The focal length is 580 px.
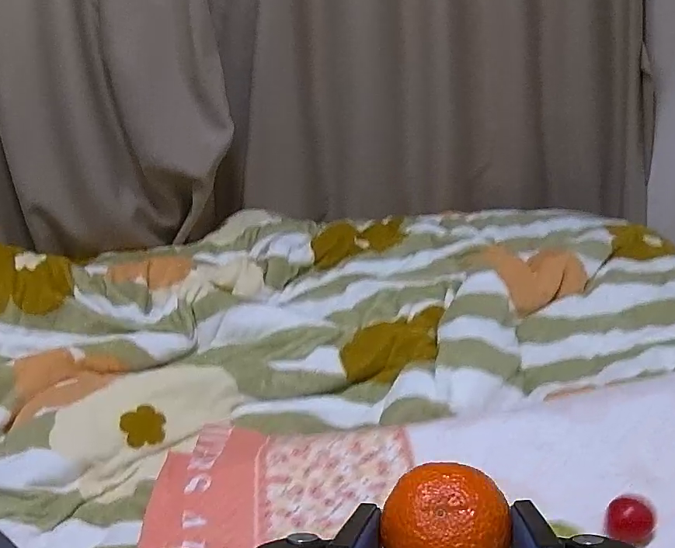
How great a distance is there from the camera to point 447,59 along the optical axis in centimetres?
138.1

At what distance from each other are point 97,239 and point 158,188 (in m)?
0.20

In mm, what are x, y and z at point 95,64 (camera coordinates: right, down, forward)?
(-583, -511, 1234)

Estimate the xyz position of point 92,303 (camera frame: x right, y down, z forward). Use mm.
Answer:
(-450, 36, 995)

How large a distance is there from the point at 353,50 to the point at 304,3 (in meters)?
0.18

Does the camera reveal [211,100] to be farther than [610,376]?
Yes

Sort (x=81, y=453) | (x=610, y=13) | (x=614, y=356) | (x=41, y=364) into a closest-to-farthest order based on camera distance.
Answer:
(x=81, y=453)
(x=614, y=356)
(x=41, y=364)
(x=610, y=13)

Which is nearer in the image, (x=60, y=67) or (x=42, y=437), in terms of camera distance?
(x=42, y=437)

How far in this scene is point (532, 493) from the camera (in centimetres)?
35.5

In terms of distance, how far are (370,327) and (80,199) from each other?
857 millimetres

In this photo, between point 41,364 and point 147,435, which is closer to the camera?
point 147,435

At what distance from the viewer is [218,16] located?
1303mm

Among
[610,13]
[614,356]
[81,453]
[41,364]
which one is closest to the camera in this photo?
[81,453]

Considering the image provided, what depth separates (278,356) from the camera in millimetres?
877

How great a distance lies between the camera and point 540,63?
1435 millimetres

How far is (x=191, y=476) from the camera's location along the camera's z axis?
40.0 cm

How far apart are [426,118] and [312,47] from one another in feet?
1.13

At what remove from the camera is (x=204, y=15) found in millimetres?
1203

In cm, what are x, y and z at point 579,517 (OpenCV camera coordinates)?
(15.4, 15.6, 32.8)

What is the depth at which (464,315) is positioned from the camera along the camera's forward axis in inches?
34.44

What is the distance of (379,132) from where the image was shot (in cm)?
148.1

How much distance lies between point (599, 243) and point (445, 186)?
487 millimetres

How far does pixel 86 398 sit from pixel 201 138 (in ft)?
2.31
